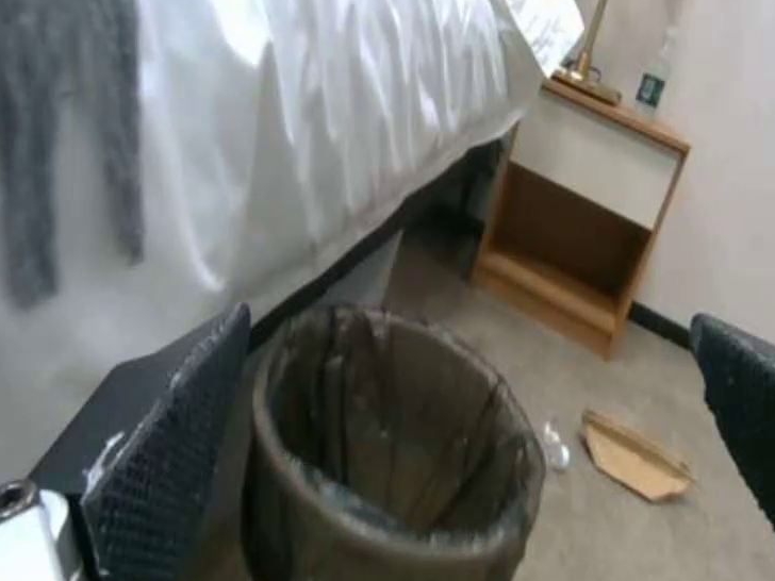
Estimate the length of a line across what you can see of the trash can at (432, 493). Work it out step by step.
Physical span ≈ 21.5 cm
Endpoints: (246, 476), (537, 503)
Span in the image = √((537 - 246)² + (503 - 476)²) = 292 px
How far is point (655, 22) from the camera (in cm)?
129.5
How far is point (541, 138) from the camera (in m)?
1.18
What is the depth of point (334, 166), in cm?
44.8
